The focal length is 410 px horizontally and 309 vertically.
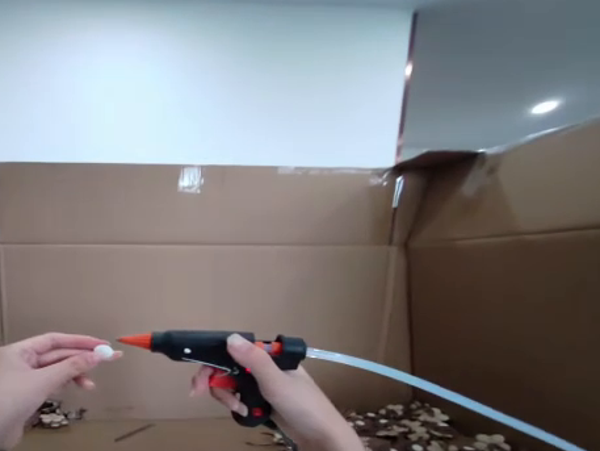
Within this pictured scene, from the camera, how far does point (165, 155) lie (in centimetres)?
186.5

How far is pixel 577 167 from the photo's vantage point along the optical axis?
69.6cm

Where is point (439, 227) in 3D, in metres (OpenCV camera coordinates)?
(0.213, 0.016, 0.852)

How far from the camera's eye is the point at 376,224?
89.2 centimetres

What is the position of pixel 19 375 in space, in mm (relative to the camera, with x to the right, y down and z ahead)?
(-174, 122, 210)

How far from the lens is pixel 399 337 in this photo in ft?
2.984

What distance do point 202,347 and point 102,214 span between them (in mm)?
523

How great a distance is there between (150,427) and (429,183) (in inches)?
29.79

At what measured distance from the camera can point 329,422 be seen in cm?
26.5

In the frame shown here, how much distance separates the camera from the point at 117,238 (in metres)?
0.691

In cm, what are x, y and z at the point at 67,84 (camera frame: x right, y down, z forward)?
(-90.8, -76.9, 170.8)

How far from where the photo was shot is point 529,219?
2.363 feet

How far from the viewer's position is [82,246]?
0.656m

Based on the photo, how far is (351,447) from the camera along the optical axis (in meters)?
0.263

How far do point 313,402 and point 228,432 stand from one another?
19.11 inches

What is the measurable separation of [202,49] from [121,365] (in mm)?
1693
